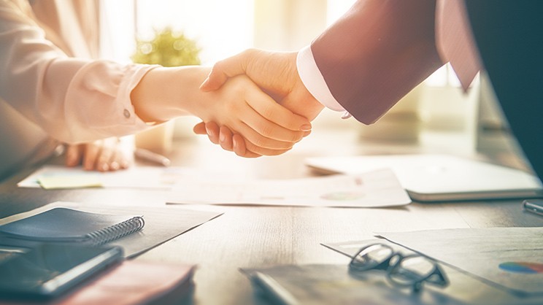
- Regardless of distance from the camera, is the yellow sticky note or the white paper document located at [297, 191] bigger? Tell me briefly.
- Larger one: the white paper document.
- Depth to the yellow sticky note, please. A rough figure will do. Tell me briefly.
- 46 in from the camera.
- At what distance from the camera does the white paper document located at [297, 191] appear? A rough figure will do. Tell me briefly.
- Looks like 45 in.
